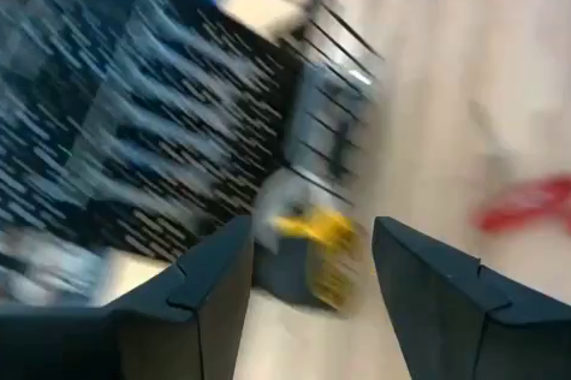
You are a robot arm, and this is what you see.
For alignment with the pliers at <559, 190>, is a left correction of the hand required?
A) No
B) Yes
A) No
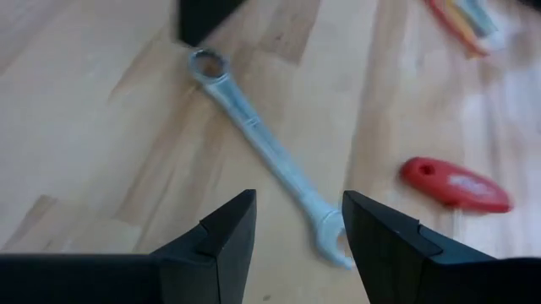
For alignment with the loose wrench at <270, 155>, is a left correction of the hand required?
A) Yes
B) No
A) Yes
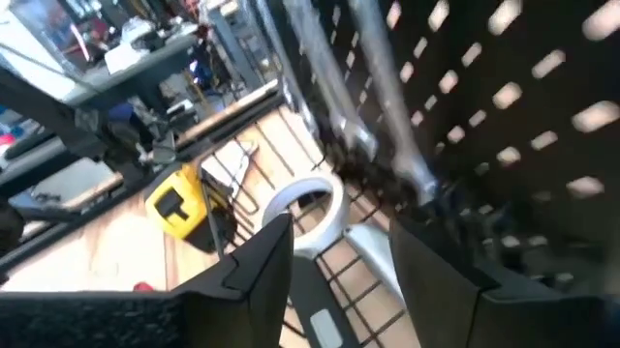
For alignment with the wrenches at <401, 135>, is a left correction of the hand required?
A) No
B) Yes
A) No
